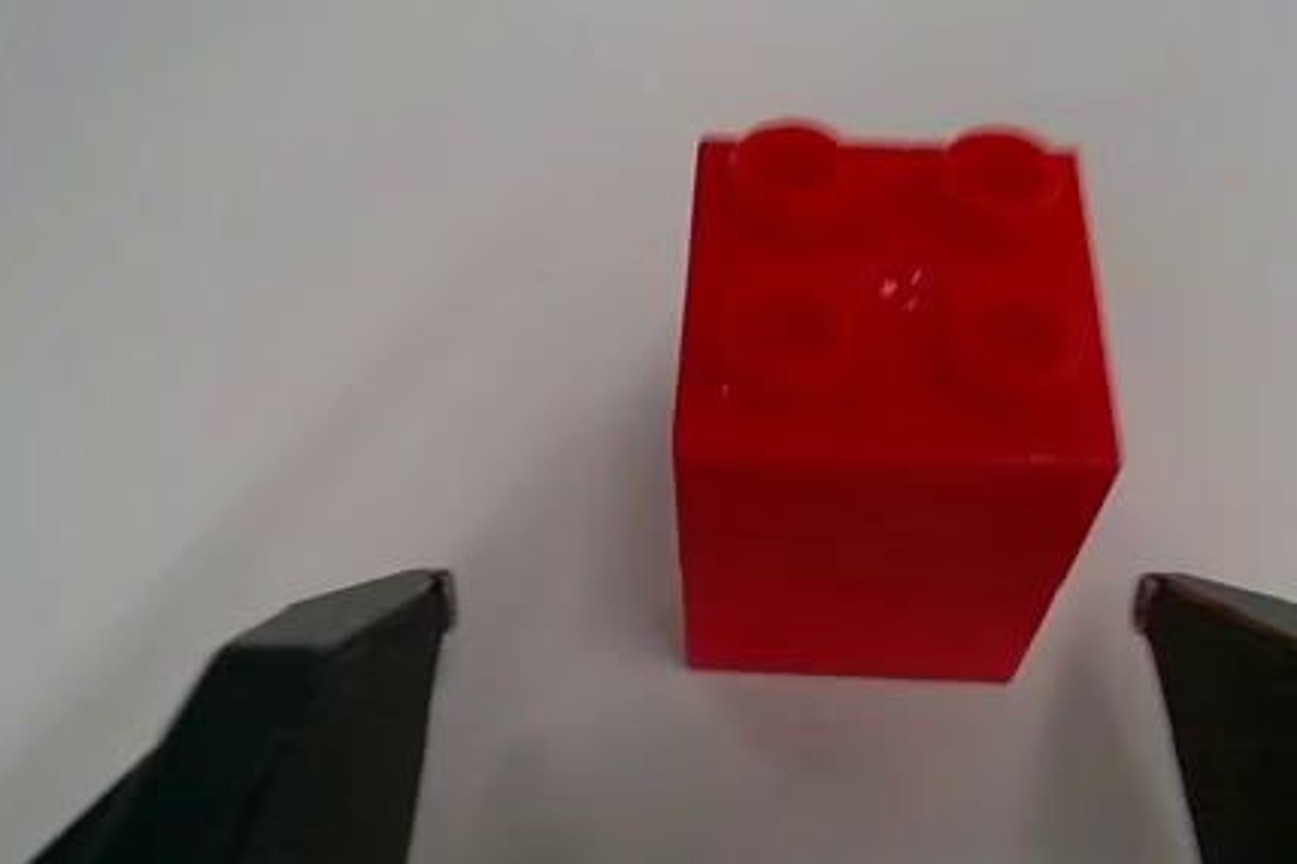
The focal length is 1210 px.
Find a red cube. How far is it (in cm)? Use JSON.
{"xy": [898, 456], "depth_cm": 8.8}
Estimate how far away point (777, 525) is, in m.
0.095
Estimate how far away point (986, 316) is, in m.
0.091
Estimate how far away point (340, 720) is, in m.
0.073
